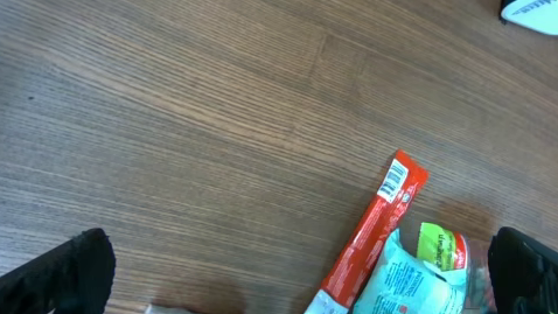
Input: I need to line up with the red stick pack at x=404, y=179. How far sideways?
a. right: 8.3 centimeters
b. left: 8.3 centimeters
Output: a. right: 8.3 centimeters
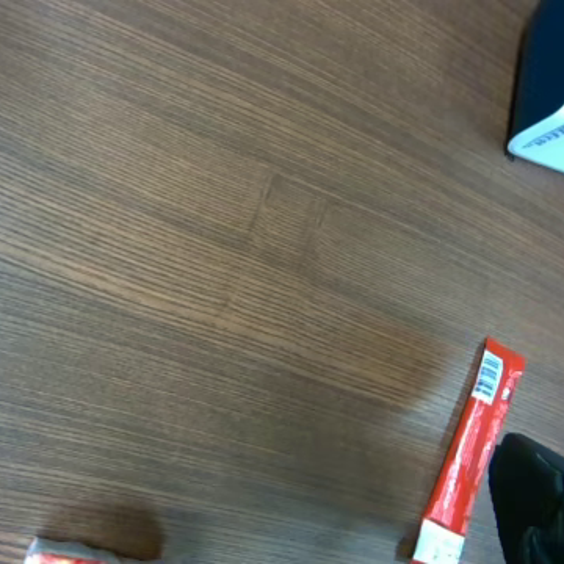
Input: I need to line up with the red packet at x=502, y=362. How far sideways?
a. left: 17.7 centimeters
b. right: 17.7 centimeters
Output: b. right: 17.7 centimeters
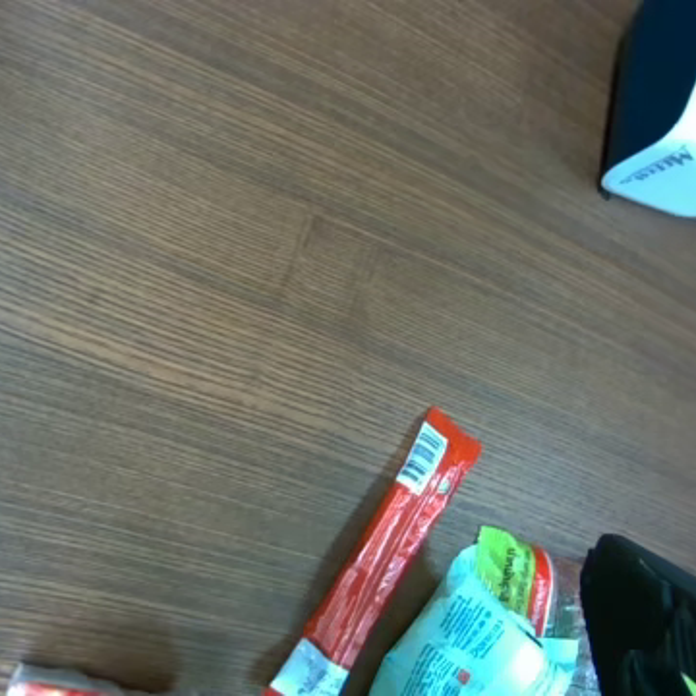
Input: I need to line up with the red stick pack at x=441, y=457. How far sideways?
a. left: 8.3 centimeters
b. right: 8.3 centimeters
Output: b. right: 8.3 centimeters
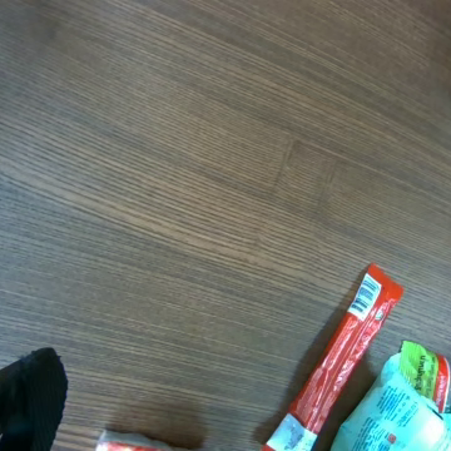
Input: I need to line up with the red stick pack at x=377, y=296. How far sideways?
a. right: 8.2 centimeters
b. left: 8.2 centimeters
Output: a. right: 8.2 centimeters
